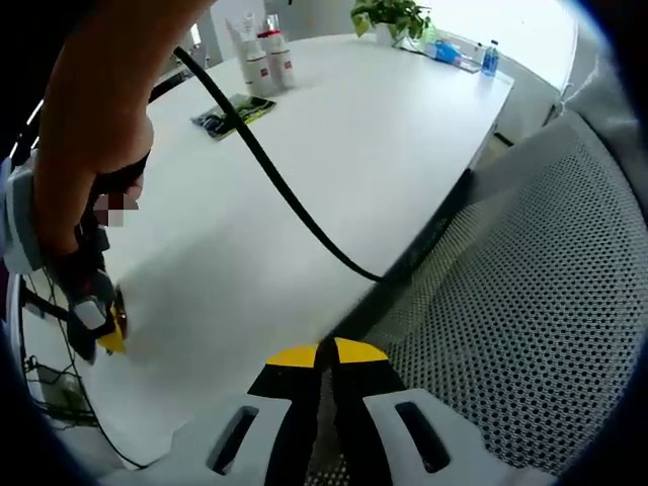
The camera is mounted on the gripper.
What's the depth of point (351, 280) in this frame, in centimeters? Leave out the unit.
14.9
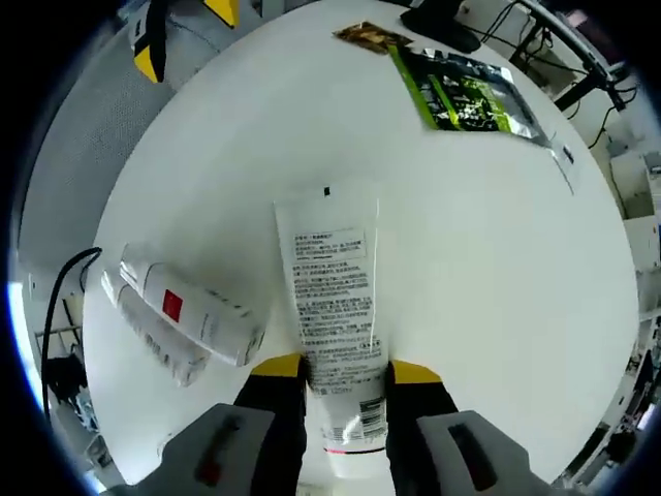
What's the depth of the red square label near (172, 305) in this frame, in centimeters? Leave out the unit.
9.1
